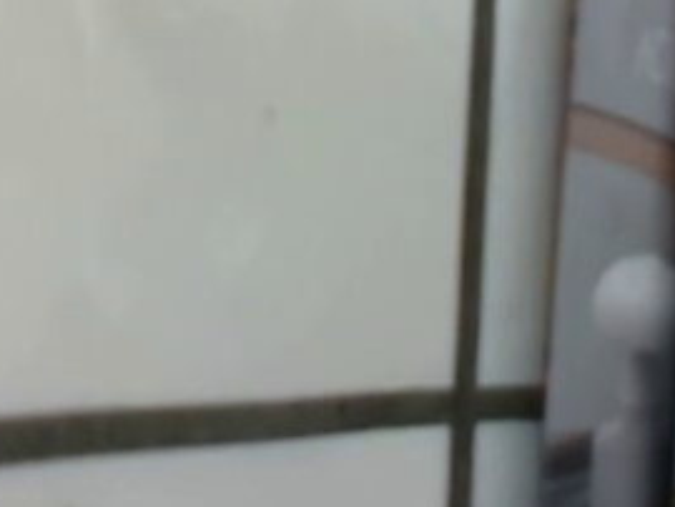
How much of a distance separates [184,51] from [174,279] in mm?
23

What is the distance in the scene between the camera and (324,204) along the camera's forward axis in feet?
0.527

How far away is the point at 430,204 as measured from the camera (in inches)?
6.72

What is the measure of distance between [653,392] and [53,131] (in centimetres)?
8.5

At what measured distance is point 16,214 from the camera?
13.6 centimetres

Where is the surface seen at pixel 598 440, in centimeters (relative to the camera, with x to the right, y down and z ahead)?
(3.2, 2.3, 18.5)

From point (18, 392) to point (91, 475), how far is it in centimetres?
1.2

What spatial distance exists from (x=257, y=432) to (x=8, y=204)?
39 mm

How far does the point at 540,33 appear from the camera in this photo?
0.179 metres

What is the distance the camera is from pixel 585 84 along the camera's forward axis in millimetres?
181

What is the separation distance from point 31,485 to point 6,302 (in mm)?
18

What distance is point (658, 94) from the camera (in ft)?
0.601

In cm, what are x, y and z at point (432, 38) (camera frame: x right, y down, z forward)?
(1.1, -2.4, 16.8)

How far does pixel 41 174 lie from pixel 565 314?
72mm

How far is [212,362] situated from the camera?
154 millimetres

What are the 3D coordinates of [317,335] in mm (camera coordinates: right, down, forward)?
(-2, 9, 163)

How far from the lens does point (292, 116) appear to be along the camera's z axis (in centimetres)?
15.6

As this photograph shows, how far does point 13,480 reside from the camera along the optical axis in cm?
14.0
